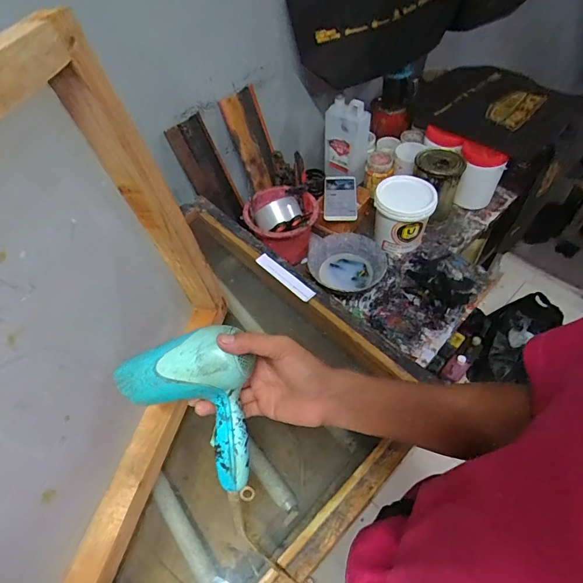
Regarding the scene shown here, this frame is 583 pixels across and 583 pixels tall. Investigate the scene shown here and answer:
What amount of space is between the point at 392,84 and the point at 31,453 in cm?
97.4

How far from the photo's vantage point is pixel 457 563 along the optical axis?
25.2 centimetres

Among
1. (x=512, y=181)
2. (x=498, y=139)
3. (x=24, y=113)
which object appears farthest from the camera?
(x=512, y=181)

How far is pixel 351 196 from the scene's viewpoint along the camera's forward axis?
0.908 metres

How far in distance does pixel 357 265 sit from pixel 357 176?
28.5 cm

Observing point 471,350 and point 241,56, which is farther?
point 471,350

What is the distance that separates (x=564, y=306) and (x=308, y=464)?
158.5 centimetres

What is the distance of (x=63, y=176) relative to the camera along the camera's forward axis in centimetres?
36.1

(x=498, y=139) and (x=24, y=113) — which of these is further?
(x=498, y=139)

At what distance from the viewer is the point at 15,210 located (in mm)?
321

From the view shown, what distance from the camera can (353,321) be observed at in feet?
1.972

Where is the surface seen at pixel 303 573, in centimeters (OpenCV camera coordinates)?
(1.3, 30.2, 41.8)

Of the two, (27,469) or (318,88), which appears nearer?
(27,469)

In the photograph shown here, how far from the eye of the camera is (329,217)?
89.1 cm

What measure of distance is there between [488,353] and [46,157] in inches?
55.72

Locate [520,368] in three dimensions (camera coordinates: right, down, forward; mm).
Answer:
(807, 272, 1373)

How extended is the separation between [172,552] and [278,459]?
18.4 centimetres

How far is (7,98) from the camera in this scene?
271 millimetres

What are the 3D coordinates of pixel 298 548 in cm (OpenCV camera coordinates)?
(0.7, 28.2, 42.9)

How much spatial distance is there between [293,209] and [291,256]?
119mm

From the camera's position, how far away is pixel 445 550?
27.3cm

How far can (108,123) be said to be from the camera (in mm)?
355

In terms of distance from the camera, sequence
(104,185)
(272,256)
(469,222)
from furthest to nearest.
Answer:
(469,222), (272,256), (104,185)
